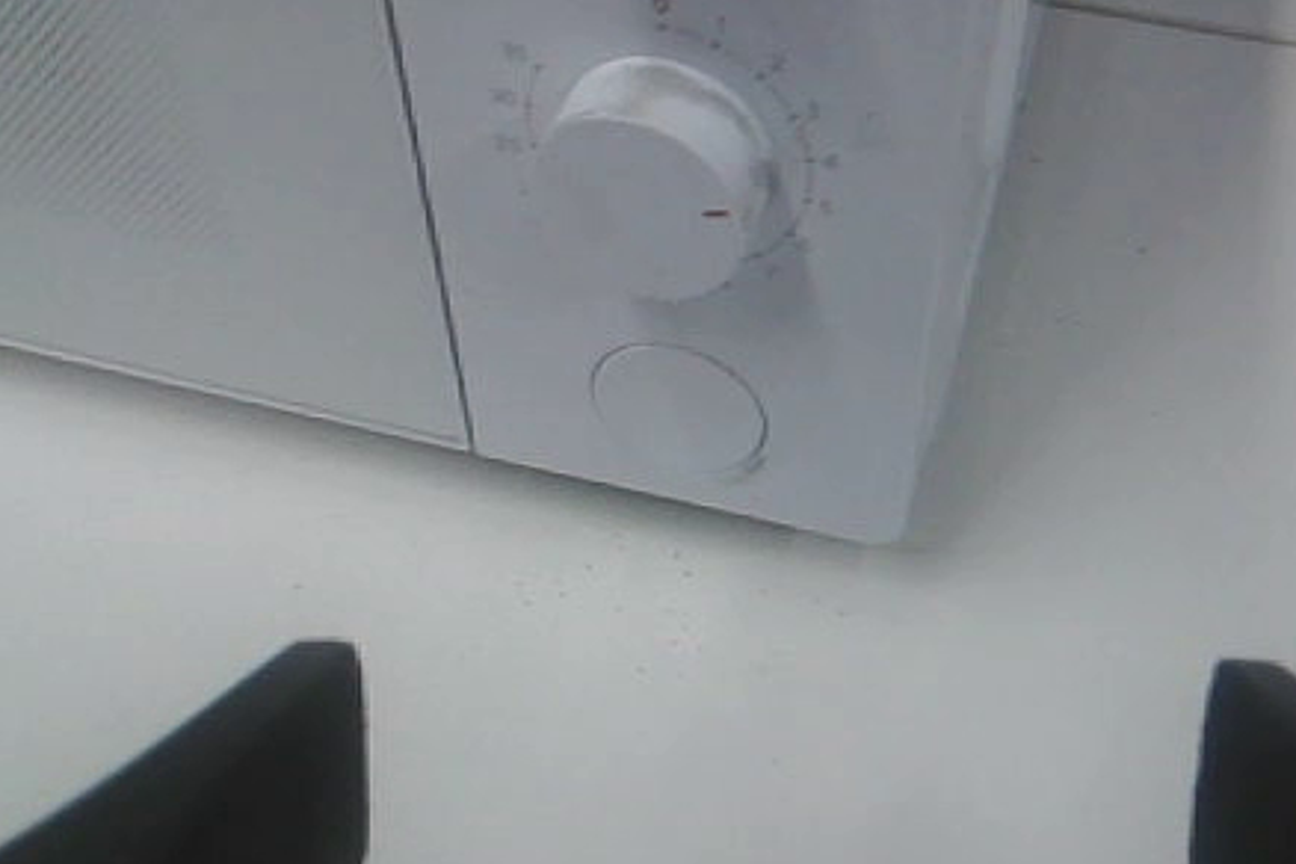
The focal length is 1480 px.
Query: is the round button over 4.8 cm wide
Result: no
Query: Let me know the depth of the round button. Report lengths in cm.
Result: about 28.3 cm
